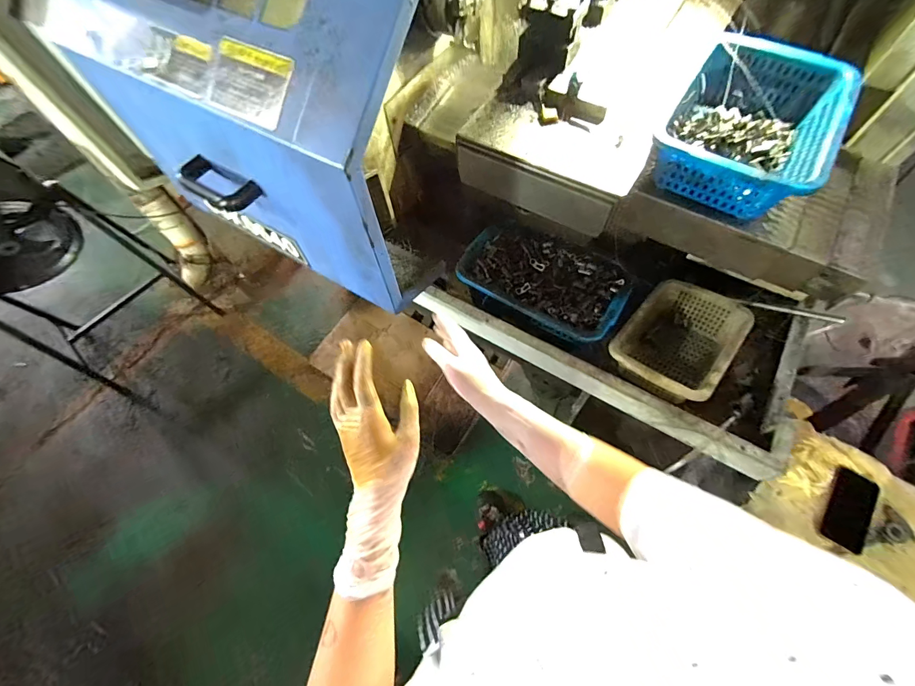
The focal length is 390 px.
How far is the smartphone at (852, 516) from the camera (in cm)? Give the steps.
Opposite edges: (859, 474), (838, 545)
Physical size across the line of sight ≈ 15.4 cm
Size in the image = √((859 − 838)² + (545 − 474)²) = 74 px
Depth = focal length × physical size ÷ size in the image = 390 × 15.4 ÷ 74 = 81.2 cm
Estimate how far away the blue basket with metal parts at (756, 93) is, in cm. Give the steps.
Opposite edges: (784, 43), (719, 212)
Physical size across the line of sight ≈ 31.1 cm
Size in the image = √((784 − 719)² + (212 − 43)²) = 181 px
Depth = focal length × physical size ÷ size in the image = 390 × 31.1 ÷ 181 = 67.0 cm
